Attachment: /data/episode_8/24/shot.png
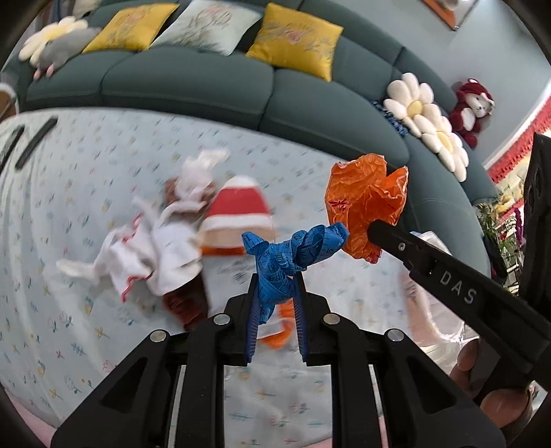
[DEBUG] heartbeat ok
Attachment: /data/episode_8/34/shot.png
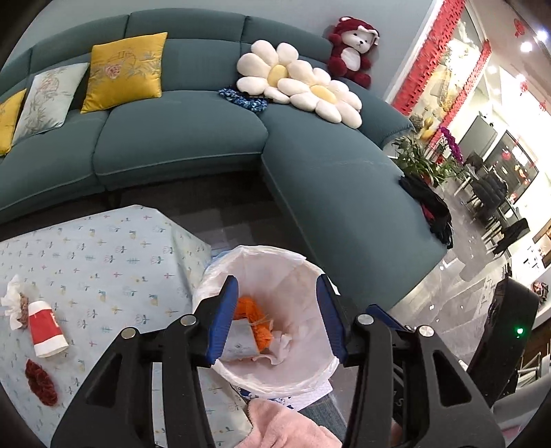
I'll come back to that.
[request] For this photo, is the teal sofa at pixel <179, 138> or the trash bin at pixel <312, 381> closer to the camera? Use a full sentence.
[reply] Comparing the teal sofa at pixel <179, 138> and the trash bin at pixel <312, 381>, the smaller distance from the camera belongs to the trash bin.
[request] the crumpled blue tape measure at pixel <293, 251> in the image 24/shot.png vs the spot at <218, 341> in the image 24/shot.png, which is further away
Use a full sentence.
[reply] Measured from the camera, the farther of the crumpled blue tape measure at pixel <293, 251> in the image 24/shot.png and the spot at <218, 341> in the image 24/shot.png is the crumpled blue tape measure at pixel <293, 251> in the image 24/shot.png.
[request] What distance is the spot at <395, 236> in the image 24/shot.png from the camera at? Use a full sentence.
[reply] The distance from the camera to the spot at <395, 236> in the image 24/shot.png is 12.1 cm.
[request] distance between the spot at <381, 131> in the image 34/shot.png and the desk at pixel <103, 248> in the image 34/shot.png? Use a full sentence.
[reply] From the spot at <381, 131> in the image 34/shot.png to the desk at pixel <103, 248> in the image 34/shot.png it is 141.5 cm.
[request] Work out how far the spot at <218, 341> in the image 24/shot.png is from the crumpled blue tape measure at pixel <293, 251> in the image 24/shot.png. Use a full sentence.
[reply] The distance separating the spot at <218, 341> in the image 24/shot.png and the crumpled blue tape measure at pixel <293, 251> in the image 24/shot.png is roughly 7.3 cm.
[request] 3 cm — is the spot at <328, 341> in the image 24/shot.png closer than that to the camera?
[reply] no
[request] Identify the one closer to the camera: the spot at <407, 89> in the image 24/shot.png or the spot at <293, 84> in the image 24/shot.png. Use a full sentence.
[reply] Of the spot at <293, 84> in the image 24/shot.png and the spot at <407, 89> in the image 24/shot.png, the one nearer the lens is the spot at <293, 84> in the image 24/shot.png.
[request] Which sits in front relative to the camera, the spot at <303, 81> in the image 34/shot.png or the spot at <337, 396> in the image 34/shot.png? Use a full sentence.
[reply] Of the two, the spot at <303, 81> in the image 34/shot.png and the spot at <337, 396> in the image 34/shot.png, the one nearest the camera is the spot at <337, 396> in the image 34/shot.png.
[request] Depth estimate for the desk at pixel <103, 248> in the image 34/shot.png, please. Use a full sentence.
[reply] The desk at pixel <103, 248> in the image 34/shot.png lies at roughly 29.6 cm from the camera.
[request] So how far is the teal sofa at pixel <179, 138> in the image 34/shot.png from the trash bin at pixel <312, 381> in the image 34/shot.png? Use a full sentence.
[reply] Between the teal sofa at pixel <179, 138> in the image 34/shot.png and the trash bin at pixel <312, 381> in the image 34/shot.png, the distance is 78.0 cm.
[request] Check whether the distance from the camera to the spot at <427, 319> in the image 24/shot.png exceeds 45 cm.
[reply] no
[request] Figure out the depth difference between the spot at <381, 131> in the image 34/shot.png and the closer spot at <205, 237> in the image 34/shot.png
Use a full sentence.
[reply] How much farther the spot at <381, 131> in the image 34/shot.png is than the spot at <205, 237> in the image 34/shot.png from the camera: 23.2 cm.
